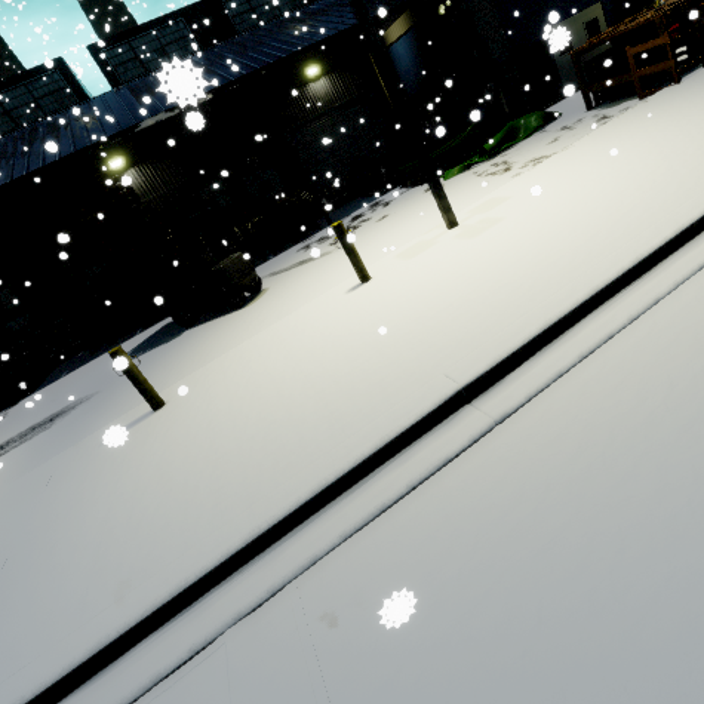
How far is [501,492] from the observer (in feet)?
11.4

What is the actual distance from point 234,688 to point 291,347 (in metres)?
4.75

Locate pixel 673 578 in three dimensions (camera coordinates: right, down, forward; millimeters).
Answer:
(1668, 1164, 2428)

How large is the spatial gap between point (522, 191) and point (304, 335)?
16.4ft

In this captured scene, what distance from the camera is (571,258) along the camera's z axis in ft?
17.6

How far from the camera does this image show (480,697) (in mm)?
2494

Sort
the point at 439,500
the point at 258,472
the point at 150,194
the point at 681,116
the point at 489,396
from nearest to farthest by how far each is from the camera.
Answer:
the point at 439,500 → the point at 489,396 → the point at 258,472 → the point at 681,116 → the point at 150,194

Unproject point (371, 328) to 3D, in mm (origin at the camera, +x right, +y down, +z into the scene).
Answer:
(288, -348, 6549)

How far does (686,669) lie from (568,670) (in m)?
0.52

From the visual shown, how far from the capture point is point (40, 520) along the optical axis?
256 inches

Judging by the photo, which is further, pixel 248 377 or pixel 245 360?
pixel 245 360

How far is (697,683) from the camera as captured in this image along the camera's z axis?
207 cm

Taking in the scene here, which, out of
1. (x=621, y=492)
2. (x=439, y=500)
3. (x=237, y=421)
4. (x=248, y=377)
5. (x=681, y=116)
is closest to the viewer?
(x=621, y=492)

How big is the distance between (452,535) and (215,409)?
4308 millimetres

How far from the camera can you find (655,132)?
7.85m

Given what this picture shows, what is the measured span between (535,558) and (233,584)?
2.37 m

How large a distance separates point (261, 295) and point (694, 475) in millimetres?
10894

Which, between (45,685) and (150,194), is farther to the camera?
(150,194)

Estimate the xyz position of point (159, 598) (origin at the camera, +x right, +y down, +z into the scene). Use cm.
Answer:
(-146, 187, 397)

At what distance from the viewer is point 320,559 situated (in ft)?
12.6

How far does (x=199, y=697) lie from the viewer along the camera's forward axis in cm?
340

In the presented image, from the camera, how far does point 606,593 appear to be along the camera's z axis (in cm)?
255

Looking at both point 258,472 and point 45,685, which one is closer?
point 45,685
